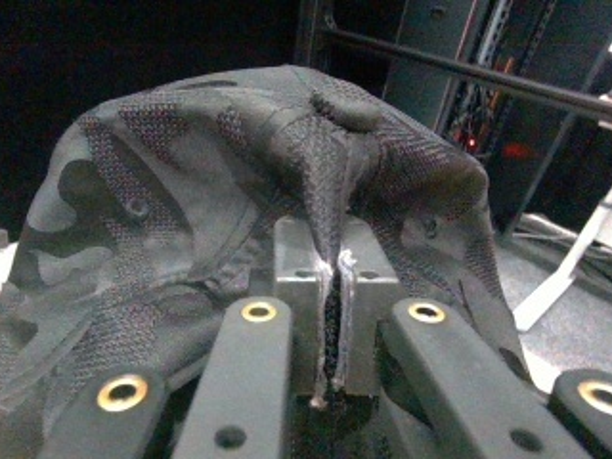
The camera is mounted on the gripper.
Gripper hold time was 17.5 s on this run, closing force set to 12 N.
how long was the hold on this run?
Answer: The hold lasted 17.5 s.
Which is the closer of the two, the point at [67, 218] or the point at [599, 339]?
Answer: the point at [67, 218]
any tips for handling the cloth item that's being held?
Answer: Grip gently, don't snag the mesh
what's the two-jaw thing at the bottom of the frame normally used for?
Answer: It's used to grip and hold objects so the robot can move them.
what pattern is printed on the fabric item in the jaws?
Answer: Grey and black camouflage
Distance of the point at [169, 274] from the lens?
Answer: roughly 4 inches
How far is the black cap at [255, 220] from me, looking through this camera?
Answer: roughly 5 inches
